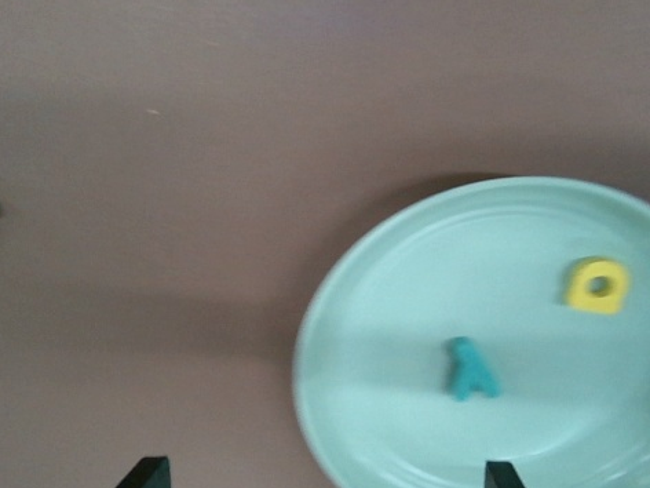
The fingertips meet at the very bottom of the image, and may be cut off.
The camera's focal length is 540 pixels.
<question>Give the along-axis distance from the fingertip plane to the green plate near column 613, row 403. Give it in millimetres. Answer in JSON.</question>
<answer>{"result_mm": 101}</answer>
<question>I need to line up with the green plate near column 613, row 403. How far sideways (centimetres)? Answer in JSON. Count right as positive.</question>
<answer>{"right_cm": 13.6}</answer>
